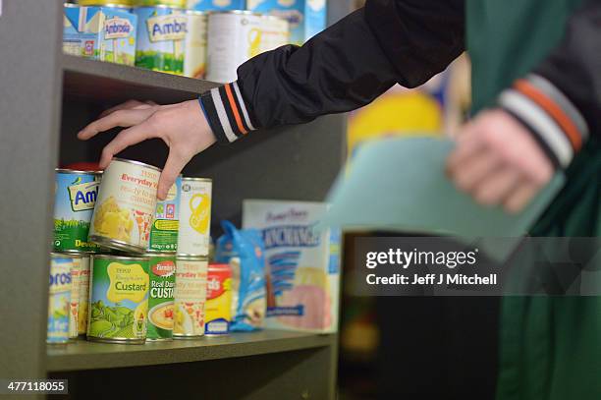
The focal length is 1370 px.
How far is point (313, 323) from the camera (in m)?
2.016
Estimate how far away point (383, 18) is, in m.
1.666
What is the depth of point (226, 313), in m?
1.914
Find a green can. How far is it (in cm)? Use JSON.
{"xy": [118, 299], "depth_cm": 171.5}
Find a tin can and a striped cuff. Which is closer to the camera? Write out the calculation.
Tin can: pixel (125, 205), depth ≈ 169.5 cm
Striped cuff: pixel (547, 117), depth ≈ 127.3 cm
Depths: 127.3 < 169.5
Closer to the camera: striped cuff
